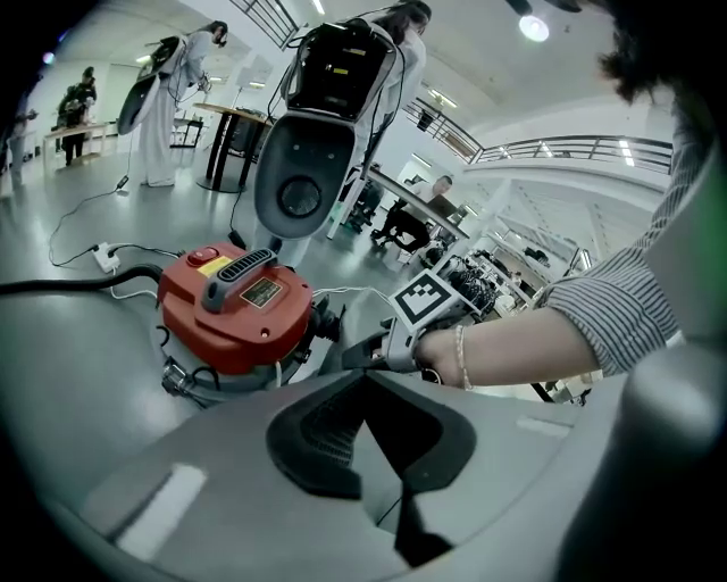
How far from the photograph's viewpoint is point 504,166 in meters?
2.567

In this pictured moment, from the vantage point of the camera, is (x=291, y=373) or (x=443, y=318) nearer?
(x=443, y=318)

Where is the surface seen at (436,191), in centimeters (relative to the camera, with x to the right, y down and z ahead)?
(90.3, -119.6, 185.8)

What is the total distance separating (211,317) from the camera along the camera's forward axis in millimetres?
171

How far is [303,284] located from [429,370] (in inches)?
9.52

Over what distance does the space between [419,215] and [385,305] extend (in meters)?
1.472

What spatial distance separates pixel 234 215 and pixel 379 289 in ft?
4.289

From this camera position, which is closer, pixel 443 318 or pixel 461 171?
pixel 443 318

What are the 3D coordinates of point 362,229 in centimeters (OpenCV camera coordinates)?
(-0.8, -92.5, 258.2)

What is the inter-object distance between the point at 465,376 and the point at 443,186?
2.299m

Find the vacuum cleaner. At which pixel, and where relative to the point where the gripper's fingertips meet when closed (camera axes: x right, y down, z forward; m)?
(233, 313), offset (-0.176, -0.021, 0.080)

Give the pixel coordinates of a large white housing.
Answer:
(298, 183)

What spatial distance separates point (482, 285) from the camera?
206.1 centimetres

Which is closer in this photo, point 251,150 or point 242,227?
point 242,227

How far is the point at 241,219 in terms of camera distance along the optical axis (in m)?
1.102

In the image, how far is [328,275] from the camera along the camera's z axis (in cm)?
114.8

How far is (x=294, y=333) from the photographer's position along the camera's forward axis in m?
0.237

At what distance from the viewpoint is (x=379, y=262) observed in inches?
72.97

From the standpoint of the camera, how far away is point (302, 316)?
24.8 cm
